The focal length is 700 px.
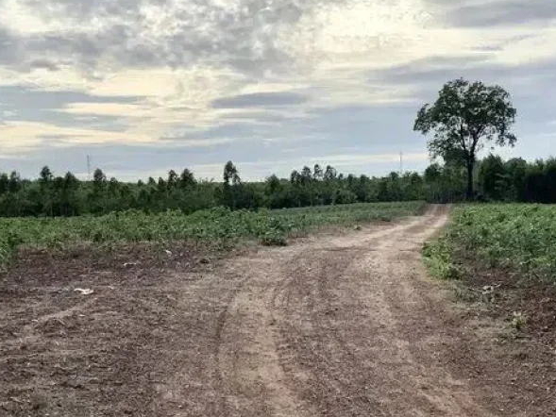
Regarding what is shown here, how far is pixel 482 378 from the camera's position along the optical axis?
6841 millimetres

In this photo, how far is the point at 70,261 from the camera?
1432 centimetres

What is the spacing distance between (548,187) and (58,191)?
40919 mm

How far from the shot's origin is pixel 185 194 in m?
45.9

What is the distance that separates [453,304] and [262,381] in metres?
4.16

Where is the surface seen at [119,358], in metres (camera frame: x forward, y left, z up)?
(7.47, 1.65, -1.58)

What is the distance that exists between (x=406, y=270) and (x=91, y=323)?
6637 millimetres

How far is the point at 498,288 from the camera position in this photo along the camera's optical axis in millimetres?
11092

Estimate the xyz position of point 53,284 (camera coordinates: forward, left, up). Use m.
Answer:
(11.71, 3.62, -1.24)

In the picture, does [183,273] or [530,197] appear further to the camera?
[530,197]

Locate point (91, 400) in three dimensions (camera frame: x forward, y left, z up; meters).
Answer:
(6.26, 1.62, -1.68)

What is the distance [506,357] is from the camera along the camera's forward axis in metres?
7.41

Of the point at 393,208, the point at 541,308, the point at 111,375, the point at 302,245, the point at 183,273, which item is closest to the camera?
the point at 111,375

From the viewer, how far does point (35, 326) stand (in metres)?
8.55

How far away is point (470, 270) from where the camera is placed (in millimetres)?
13180

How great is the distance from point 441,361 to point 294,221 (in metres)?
18.6

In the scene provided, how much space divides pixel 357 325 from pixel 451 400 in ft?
9.24

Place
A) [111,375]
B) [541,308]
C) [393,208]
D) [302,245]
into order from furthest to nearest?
[393,208]
[302,245]
[541,308]
[111,375]

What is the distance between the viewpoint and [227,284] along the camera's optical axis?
39.4 feet

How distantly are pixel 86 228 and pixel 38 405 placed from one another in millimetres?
13860

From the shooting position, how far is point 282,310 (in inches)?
389

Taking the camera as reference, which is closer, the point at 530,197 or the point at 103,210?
the point at 103,210

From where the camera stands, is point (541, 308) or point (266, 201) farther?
point (266, 201)
